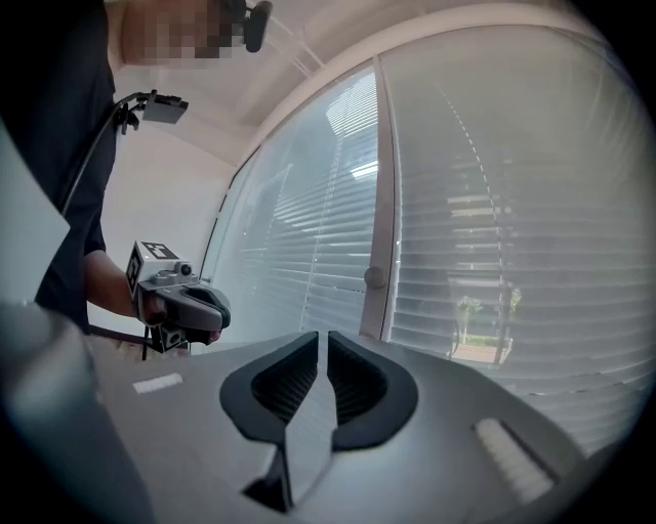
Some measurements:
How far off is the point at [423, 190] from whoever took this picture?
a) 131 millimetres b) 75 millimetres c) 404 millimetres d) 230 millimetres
d) 230 millimetres
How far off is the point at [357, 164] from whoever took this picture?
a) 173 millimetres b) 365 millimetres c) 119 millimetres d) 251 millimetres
b) 365 millimetres
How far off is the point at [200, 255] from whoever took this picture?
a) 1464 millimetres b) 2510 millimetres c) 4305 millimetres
a) 1464 millimetres
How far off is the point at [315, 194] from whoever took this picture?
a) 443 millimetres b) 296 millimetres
a) 443 millimetres
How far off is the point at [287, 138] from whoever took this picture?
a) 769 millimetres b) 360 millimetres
a) 769 millimetres
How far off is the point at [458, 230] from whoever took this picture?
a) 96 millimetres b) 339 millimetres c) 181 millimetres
c) 181 millimetres
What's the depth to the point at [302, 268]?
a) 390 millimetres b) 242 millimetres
a) 390 millimetres
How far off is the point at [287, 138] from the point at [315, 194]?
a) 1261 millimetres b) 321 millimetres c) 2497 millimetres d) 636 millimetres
d) 636 millimetres
